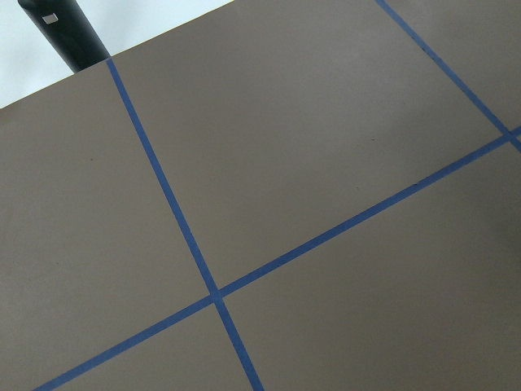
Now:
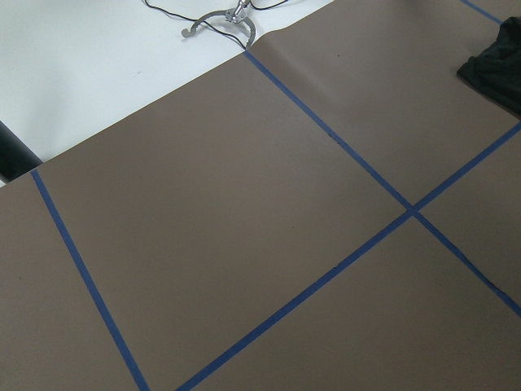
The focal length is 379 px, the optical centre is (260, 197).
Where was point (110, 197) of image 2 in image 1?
[183, 92]
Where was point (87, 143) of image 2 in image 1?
[163, 38]
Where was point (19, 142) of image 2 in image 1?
[95, 33]
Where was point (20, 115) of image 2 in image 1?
[94, 14]
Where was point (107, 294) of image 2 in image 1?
[176, 184]
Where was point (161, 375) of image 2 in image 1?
[224, 264]
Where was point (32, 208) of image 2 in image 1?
[106, 95]
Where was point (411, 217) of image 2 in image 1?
[507, 142]
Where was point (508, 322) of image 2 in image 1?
out of view
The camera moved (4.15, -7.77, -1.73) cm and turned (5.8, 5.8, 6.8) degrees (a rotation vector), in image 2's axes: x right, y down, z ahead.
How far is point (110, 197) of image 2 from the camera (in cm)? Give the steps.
In image 1: (183, 92)
Lens distortion: small
Corrected for the turn = (183, 92) rotated by (-5.8, -5.8, -6.8) degrees = (134, 142)
Disparity in y = 142 - 197 = -55 px
Pixels from centre = 142 - 197 = -55 px
Depth = (focal length * move down - pixels from centre * move ahead) / disparity = (379 * (-7.77) - (-55) * (-1.73)) / (-55) = (-2944.83 - 95.15) / (-55) = -3039.98 / (-55) = 55.3 cm
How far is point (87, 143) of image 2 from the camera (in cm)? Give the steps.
In image 1: (163, 38)
Lens distortion: small
Corrected for the turn = (163, 38) rotated by (-5.8, -5.8, -6.8) degrees = (109, 92)
Disparity in y = 92 - 143 = -51 px
Pixels from centre = 92 - 197 = -105 px
Depth = (focal length * move down - pixels from centre * move ahead) / disparity = (379 * (-7.77) - (-105) * (-1.73)) / (-51) = (-2944.83 - 181.65) / (-51) = -3126.48 / (-51) = 61.3 cm
